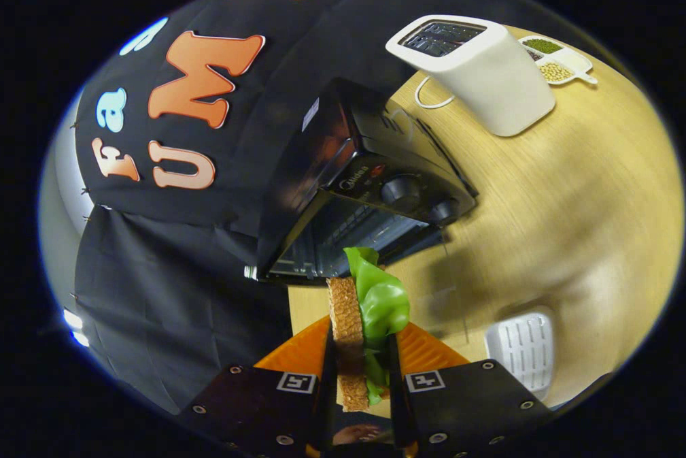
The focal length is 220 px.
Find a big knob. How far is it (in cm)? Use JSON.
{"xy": [398, 192], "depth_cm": 17.5}
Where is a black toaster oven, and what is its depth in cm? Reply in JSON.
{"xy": [371, 188], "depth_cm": 18.1}
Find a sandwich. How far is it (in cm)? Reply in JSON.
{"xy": [368, 299], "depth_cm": 11.7}
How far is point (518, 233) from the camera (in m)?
0.204
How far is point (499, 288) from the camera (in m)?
0.213
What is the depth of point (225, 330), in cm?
76.4
